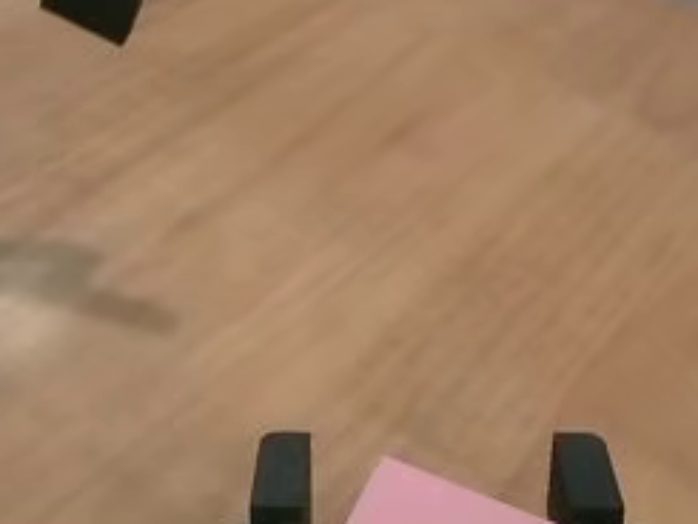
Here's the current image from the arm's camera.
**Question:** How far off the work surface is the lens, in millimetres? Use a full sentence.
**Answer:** The camera is 202 millimeters above the work surface.

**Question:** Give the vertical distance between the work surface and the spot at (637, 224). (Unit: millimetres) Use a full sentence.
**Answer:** The spot at (637, 224) is 0 millimeters above the work surface.

